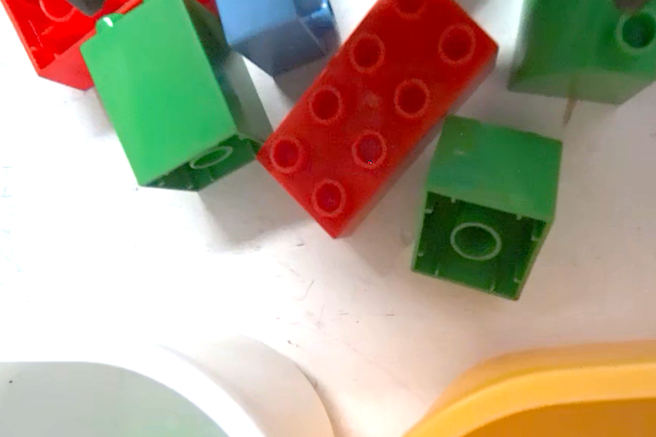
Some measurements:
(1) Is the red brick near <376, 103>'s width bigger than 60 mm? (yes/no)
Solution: no
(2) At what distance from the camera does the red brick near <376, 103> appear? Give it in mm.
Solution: 137 mm
